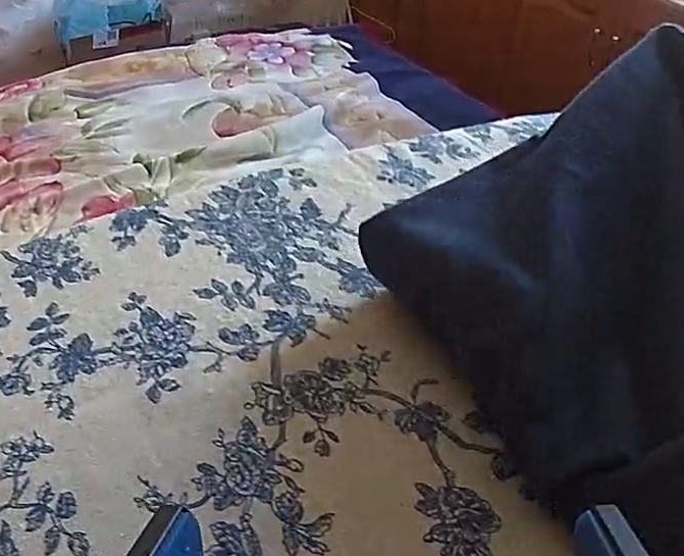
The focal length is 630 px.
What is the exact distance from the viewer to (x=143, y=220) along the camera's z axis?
0.28 metres

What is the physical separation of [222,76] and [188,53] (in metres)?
0.14

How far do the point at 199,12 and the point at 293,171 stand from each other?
1790 mm

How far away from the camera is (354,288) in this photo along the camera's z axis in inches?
10.07

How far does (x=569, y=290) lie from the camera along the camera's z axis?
0.20m

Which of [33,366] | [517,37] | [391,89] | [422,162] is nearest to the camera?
[33,366]

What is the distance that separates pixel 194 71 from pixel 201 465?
1.11 metres

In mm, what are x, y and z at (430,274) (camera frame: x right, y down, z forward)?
(31, -1, 217)

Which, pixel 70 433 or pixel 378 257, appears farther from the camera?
pixel 378 257

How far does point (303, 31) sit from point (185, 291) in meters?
1.30

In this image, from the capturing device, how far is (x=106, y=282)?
0.25 meters

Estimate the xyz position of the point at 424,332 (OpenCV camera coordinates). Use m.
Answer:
(0.031, 0.020, 0.237)

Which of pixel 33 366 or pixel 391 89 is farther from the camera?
pixel 391 89

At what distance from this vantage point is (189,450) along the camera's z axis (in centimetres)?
18.8

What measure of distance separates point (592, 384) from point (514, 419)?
0.091 feet

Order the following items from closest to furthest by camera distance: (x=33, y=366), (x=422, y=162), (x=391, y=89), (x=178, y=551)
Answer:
(x=178, y=551) < (x=33, y=366) < (x=422, y=162) < (x=391, y=89)

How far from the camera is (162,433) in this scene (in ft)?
0.63

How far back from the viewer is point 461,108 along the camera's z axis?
1083 millimetres

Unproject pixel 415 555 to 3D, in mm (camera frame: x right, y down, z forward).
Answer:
(20, 77, 164)

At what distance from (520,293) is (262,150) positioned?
0.76 meters

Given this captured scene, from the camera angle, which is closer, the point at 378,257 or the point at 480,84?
the point at 378,257

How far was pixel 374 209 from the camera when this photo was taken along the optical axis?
0.30m

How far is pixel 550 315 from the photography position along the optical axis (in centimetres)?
19.5
